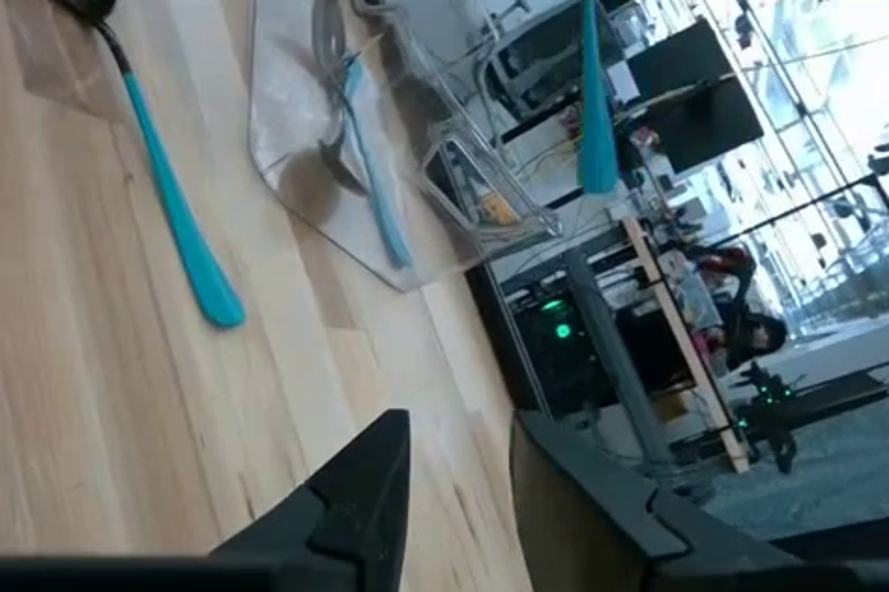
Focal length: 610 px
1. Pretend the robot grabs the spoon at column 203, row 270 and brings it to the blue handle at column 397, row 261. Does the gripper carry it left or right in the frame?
right
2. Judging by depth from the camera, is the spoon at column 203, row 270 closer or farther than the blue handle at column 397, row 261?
closer
